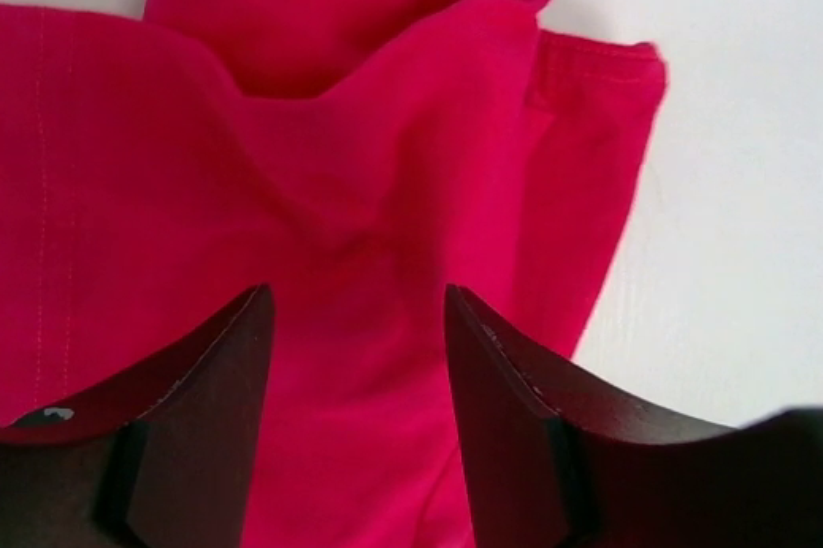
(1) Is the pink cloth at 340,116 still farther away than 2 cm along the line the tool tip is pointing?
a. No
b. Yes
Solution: b.
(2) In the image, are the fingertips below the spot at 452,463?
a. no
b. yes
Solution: a.
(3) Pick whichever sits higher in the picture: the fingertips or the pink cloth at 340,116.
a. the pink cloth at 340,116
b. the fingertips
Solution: a.
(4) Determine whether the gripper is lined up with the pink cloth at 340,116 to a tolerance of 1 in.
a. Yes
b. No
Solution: a.
